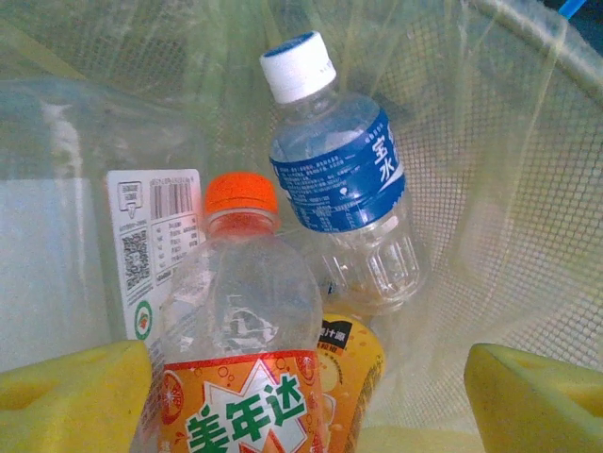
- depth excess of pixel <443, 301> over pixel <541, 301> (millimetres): 57
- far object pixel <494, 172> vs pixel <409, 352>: pixel <409, 352>
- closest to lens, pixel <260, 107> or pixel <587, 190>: pixel <587, 190>
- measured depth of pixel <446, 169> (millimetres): 230
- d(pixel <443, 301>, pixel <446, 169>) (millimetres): 89
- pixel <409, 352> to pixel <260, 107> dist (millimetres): 201
